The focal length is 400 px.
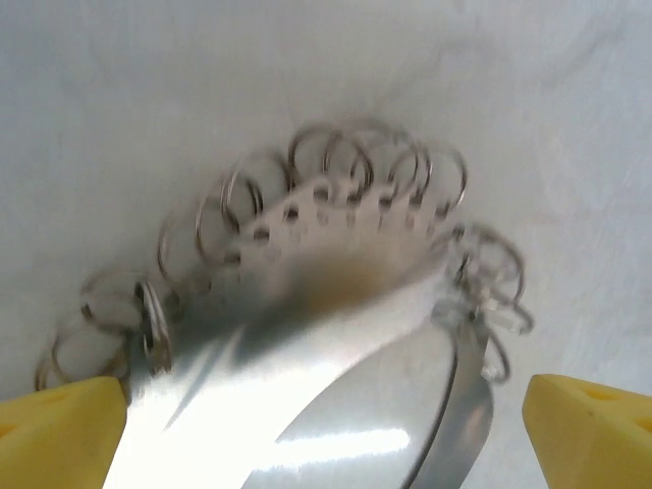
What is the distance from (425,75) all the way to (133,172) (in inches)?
3.38

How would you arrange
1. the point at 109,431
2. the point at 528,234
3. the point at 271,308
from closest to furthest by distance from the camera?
1. the point at 109,431
2. the point at 271,308
3. the point at 528,234

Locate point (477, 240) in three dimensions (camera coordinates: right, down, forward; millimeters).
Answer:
(51, -2, 129)

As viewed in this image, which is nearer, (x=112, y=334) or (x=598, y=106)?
(x=112, y=334)

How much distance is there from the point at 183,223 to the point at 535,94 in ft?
0.387

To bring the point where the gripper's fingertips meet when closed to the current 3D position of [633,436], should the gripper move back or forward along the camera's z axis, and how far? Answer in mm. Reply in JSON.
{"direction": "back", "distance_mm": 29}

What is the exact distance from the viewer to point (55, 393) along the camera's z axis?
8.2cm

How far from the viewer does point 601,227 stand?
0.476ft

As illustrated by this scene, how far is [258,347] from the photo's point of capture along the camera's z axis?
10.8 cm

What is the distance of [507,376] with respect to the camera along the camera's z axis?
139 millimetres

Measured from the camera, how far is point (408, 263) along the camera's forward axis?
122 mm

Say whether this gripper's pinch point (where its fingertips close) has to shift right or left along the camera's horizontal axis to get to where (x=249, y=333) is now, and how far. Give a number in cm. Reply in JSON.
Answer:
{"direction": "left", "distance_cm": 2.0}

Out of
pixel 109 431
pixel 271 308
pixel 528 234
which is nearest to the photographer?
pixel 109 431

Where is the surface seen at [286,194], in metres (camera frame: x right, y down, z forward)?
(-0.009, -0.014, 0.110)

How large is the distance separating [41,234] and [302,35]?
82mm

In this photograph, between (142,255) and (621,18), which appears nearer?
(142,255)

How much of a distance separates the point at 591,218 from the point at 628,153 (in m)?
0.029

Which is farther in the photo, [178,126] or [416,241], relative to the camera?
[416,241]

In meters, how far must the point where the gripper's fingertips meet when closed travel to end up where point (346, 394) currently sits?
0.030

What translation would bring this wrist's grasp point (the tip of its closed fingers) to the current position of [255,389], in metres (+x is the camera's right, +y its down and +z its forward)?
(-0.019, 0.004, 0.016)

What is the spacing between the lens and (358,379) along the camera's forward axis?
0.121 m

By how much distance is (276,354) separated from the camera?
110 millimetres

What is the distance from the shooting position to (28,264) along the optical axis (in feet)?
0.305

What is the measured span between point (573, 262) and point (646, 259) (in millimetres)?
37

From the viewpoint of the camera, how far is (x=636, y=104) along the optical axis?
14.4 cm

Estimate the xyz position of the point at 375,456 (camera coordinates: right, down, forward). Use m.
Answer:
(0.017, 0.067, 0.126)

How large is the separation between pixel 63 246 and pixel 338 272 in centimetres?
7.0
